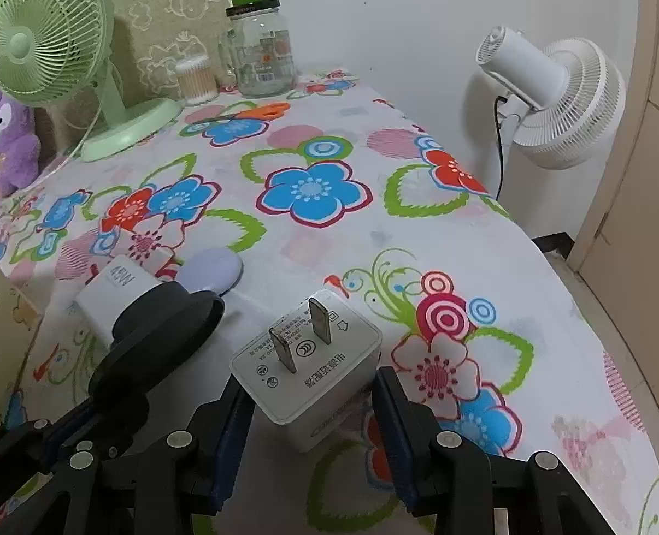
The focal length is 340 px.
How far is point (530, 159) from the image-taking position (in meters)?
0.521

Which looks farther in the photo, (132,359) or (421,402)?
(421,402)

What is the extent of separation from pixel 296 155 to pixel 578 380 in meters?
0.262

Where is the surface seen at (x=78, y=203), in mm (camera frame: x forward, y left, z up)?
(287, 270, 76)

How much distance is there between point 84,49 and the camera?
0.801 ft

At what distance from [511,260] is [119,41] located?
62.8 centimetres

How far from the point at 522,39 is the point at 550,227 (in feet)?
2.641

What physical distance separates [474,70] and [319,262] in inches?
25.49

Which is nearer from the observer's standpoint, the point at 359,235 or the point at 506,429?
the point at 506,429

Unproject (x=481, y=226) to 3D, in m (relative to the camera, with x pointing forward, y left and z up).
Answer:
(0.199, -0.097, 0.027)

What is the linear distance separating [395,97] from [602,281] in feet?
3.229

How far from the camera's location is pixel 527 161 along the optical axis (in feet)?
2.577

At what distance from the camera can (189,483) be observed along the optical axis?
0.060m

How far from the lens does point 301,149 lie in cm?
28.5

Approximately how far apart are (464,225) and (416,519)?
0.168m

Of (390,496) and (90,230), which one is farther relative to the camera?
(90,230)

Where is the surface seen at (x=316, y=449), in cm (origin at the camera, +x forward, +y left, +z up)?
(11.8, 0.5, -7.1)

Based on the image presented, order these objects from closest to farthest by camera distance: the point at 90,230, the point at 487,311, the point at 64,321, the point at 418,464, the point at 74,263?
the point at 418,464 < the point at 487,311 < the point at 64,321 < the point at 74,263 < the point at 90,230

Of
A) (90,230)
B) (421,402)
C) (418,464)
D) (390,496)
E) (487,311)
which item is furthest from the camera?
(90,230)

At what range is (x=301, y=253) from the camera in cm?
19.5

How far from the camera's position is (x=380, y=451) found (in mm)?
116

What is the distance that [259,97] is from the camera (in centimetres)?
41.5

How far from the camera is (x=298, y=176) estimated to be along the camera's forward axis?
0.836 ft
